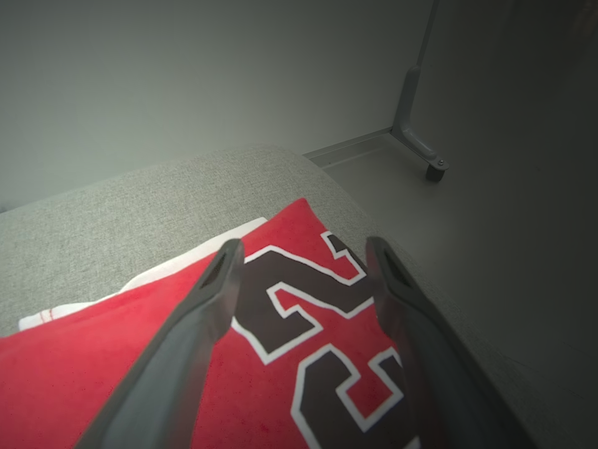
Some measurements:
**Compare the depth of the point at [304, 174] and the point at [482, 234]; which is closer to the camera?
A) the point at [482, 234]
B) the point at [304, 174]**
B

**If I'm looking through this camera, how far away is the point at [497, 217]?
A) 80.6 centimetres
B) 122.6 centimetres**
A

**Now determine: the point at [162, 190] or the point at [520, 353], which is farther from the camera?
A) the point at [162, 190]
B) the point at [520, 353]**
B

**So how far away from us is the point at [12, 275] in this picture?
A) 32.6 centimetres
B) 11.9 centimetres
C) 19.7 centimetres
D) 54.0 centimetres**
C

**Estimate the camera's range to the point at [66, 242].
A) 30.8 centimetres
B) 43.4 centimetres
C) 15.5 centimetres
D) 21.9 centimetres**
D

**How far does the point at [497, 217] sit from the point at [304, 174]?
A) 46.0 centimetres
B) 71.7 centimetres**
B

